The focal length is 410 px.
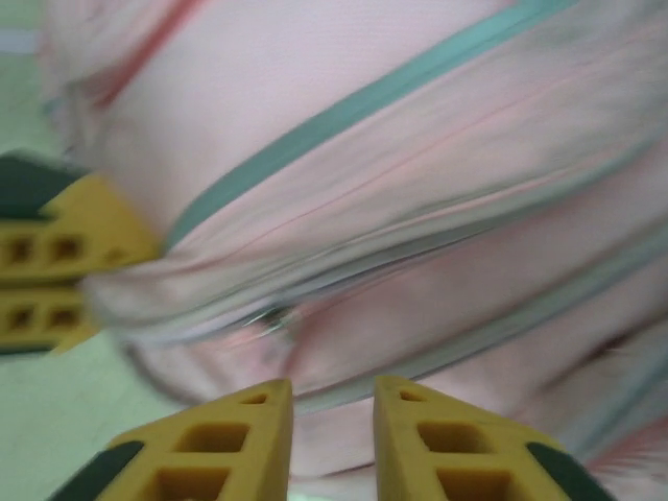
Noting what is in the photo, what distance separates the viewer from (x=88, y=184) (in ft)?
0.479

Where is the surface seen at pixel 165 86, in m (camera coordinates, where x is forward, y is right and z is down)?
(0.171, -0.069, -0.068)

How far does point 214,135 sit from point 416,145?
2.96 inches

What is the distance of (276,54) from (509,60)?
7.8 cm

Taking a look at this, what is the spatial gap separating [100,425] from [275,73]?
0.880 ft

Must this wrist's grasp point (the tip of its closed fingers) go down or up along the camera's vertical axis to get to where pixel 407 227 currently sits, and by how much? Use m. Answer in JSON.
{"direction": "up", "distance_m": 0.040}

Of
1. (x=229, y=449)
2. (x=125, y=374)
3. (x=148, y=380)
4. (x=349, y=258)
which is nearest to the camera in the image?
(x=229, y=449)

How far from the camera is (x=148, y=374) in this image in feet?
0.521

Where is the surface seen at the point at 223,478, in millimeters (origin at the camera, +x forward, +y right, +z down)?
(57, -15, 32)

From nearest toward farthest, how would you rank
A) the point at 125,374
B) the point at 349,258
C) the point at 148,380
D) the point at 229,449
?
1. the point at 229,449
2. the point at 349,258
3. the point at 148,380
4. the point at 125,374

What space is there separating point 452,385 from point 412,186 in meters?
0.066

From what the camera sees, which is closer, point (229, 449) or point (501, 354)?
point (229, 449)

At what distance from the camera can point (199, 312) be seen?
12.5 centimetres

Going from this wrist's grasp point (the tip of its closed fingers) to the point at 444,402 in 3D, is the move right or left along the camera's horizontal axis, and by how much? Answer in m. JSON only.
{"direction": "right", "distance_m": 0.021}

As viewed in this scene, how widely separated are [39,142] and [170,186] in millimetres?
291

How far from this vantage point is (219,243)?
13.8cm

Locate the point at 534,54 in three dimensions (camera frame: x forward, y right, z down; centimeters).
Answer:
(11.8, 5.9, -5.6)

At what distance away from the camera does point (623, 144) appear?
0.385ft

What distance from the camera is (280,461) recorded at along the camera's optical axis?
0.082 m

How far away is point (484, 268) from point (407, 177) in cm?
3.8

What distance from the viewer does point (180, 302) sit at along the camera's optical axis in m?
0.130

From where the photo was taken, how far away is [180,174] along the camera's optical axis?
0.159m

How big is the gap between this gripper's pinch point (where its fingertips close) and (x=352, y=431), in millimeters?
60

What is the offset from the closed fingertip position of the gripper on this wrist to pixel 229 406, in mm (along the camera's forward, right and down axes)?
(-18, -20, -4)

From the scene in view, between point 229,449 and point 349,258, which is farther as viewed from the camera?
point 349,258

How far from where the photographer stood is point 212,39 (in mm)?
161

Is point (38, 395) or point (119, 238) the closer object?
point (119, 238)
